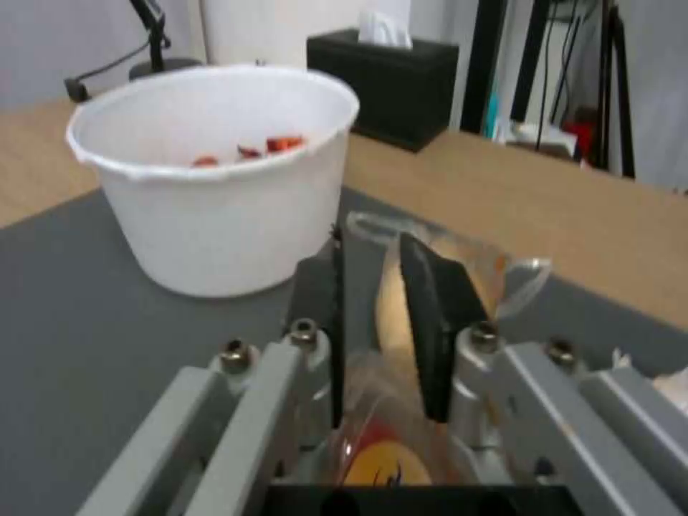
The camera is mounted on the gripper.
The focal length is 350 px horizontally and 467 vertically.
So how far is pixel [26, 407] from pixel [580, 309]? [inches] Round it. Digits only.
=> 15
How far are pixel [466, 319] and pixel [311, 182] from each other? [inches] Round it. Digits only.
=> 8
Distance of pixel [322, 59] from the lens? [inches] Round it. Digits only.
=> 22
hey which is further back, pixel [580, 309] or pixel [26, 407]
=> pixel [580, 309]
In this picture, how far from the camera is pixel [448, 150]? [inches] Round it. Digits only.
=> 20
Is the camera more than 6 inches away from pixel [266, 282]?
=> yes
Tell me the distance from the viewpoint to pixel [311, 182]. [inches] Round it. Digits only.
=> 11
